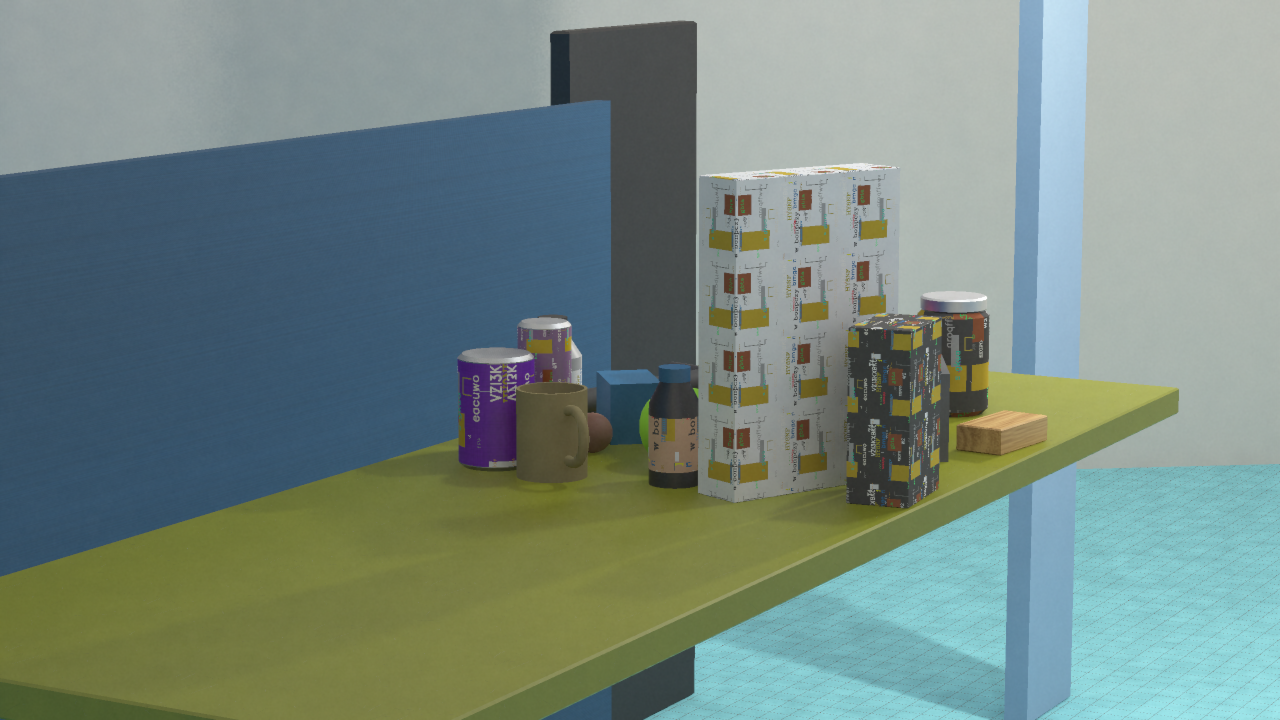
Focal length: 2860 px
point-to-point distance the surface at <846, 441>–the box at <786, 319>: 0.14 m
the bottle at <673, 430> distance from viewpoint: 2.66 m
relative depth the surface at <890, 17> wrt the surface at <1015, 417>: 3.49 m
